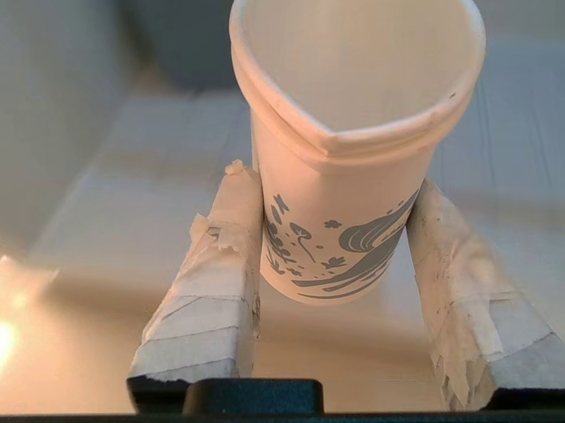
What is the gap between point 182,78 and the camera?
26.8 centimetres

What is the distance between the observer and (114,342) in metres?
0.238

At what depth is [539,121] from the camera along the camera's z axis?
0.761ft

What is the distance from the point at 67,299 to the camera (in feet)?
0.833

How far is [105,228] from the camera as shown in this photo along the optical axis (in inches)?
8.63

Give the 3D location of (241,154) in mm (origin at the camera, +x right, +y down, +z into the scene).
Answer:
(-25, -34, 241)

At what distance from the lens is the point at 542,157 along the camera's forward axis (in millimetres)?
220

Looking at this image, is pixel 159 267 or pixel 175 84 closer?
pixel 159 267

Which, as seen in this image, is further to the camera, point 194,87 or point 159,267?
point 194,87

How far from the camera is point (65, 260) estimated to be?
0.214m

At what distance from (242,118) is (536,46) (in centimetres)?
20.6

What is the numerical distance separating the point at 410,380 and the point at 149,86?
242 mm

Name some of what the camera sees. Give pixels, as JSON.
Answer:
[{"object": "cup", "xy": [336, 193]}]

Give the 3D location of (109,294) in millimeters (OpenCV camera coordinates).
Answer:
(-108, 52, 253)

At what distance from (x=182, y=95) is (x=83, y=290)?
140mm

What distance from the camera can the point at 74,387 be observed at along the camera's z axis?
22.8 centimetres

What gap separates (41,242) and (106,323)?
0.202 ft
